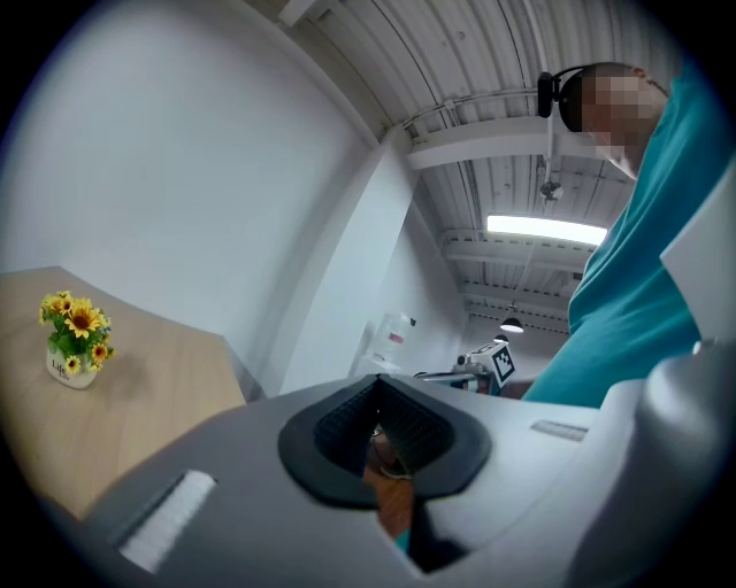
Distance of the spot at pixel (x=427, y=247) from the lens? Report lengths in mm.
2460 millimeters.
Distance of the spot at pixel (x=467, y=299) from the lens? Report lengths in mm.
4682 millimeters.
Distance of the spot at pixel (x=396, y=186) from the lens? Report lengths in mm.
1336 millimeters.
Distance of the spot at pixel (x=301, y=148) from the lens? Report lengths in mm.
929 millimeters.
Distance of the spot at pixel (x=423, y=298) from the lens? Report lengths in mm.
2574 millimeters.
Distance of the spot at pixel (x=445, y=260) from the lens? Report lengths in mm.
3060 millimeters.
